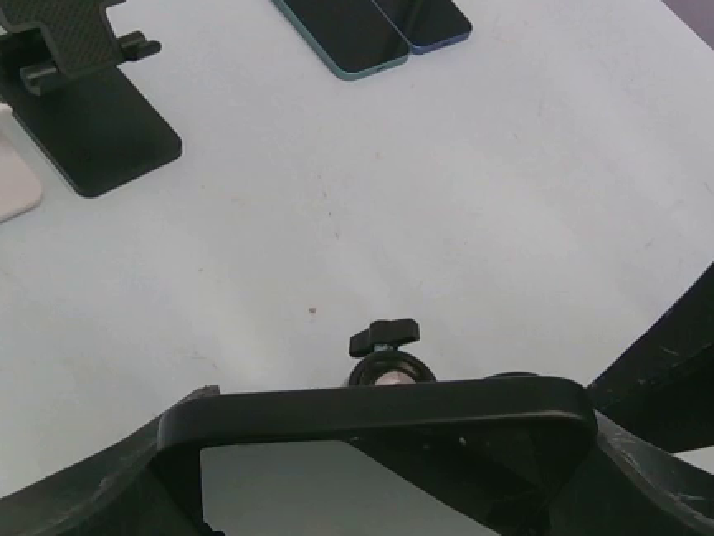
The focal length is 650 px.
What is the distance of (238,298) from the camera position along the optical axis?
37.0 centimetres

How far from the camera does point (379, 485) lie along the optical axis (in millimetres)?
117

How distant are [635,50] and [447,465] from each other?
0.597 m

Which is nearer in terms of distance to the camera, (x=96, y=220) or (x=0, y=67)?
(x=96, y=220)

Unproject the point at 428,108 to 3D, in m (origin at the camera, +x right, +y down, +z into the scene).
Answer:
(0.054, -0.119, 0.490)

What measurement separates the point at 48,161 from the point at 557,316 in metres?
0.326

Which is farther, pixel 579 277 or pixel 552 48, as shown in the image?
pixel 552 48

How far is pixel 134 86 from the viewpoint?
43.1cm

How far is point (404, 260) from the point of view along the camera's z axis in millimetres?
412

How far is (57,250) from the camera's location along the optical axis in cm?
35.8

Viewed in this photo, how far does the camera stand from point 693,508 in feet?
0.237

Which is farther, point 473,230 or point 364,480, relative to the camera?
point 473,230

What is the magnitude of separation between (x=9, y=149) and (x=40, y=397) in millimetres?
148

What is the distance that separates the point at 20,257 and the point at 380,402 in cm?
30.9

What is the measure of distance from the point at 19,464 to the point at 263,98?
0.274 m

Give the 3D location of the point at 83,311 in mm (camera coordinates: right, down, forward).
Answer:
(-143, 23, 344)

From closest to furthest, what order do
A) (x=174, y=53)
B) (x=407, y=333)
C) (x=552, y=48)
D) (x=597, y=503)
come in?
(x=597, y=503)
(x=407, y=333)
(x=174, y=53)
(x=552, y=48)

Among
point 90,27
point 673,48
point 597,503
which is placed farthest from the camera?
point 673,48

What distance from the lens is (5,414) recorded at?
308 mm

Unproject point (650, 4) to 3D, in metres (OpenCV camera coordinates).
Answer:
(0.297, -0.266, 0.652)

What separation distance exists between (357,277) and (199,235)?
0.317 feet

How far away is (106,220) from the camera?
1.232ft

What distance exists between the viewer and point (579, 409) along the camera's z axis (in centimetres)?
10.4
